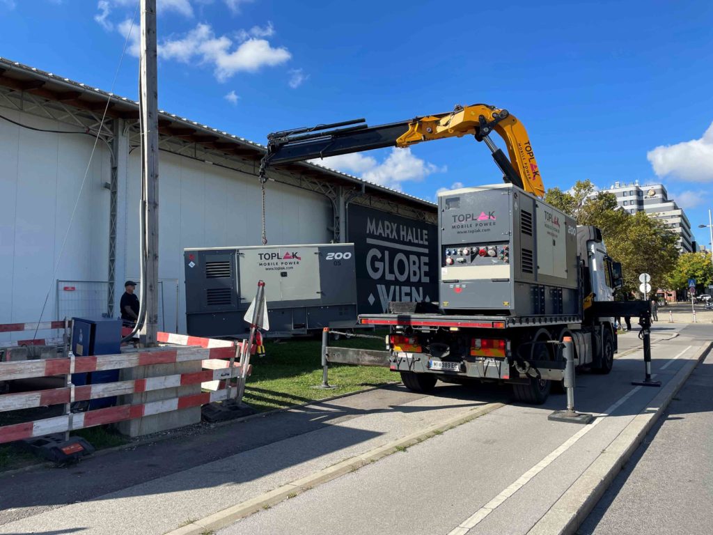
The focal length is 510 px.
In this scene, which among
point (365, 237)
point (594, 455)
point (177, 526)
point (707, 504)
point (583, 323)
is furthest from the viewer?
point (365, 237)

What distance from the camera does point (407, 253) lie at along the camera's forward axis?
26203mm

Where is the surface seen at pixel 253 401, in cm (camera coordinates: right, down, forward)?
(-164, 213, 815)

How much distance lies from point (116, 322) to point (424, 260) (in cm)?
2213

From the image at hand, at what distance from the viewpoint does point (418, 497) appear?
4414mm

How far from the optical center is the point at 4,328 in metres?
9.90

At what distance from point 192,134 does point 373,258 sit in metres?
10.3

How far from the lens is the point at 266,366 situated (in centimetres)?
1209

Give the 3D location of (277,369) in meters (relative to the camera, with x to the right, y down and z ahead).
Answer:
(-1.78, 2.29, 11.54)

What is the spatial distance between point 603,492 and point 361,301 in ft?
55.7

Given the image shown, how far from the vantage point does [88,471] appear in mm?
5020

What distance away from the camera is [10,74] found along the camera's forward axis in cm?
1155

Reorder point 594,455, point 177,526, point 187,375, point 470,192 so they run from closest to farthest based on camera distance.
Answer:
1. point 177,526
2. point 594,455
3. point 187,375
4. point 470,192

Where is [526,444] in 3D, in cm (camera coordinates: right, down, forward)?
(203, 212, 613)

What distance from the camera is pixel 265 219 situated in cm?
1981

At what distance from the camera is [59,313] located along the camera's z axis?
12.9 meters

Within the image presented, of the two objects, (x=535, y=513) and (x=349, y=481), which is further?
(x=349, y=481)

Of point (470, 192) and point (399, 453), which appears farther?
point (470, 192)

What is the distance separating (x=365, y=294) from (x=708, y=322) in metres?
29.7

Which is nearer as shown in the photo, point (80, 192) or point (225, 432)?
point (225, 432)

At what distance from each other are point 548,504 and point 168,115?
13676mm

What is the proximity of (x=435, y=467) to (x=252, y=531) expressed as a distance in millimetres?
2183

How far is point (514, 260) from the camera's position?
317 inches
